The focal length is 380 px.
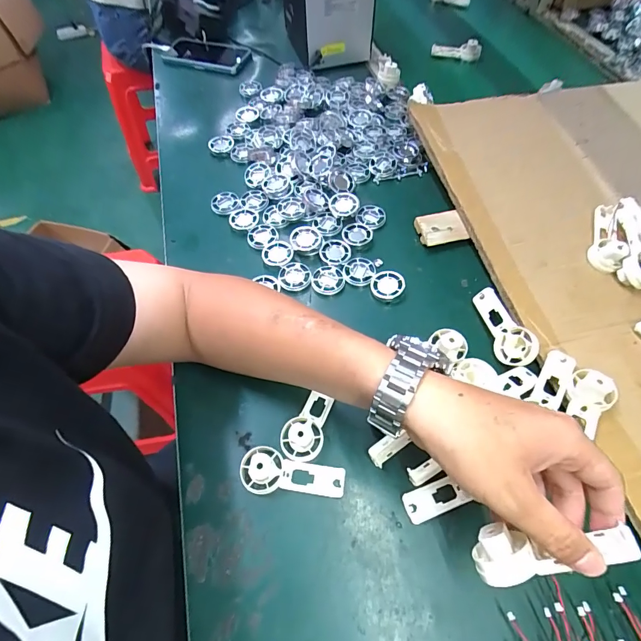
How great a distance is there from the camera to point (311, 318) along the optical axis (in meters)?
0.29

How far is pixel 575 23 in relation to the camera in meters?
0.88

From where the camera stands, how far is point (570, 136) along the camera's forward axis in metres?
0.57

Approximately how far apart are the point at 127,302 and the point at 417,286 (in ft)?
1.02

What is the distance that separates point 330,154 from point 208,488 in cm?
45.3

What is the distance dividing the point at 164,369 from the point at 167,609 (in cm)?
47.1

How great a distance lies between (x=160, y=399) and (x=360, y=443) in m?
0.56

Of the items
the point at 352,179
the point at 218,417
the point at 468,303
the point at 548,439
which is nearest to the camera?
the point at 548,439

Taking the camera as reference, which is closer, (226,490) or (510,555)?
(510,555)

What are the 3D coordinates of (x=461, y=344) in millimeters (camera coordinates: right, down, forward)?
(144, 25, 388)

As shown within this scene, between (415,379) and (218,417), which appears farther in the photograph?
(218,417)

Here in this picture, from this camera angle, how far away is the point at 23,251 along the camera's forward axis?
24.3 cm

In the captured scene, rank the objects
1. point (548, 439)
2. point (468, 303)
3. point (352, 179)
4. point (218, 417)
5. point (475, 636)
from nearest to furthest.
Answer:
1. point (548, 439)
2. point (475, 636)
3. point (218, 417)
4. point (468, 303)
5. point (352, 179)

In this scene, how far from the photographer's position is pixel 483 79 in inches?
32.11

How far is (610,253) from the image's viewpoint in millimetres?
436

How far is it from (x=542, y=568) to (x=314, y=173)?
495mm

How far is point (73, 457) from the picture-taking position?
0.23 m

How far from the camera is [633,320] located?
1.361 ft

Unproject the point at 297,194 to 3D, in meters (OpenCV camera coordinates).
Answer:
(-0.031, -0.173, 0.520)

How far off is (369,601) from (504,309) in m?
0.30

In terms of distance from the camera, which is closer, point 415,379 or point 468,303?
point 415,379

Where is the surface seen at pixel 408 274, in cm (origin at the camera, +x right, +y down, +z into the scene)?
(10.5, -5.5, 45.5)

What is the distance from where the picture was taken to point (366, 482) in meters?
0.34
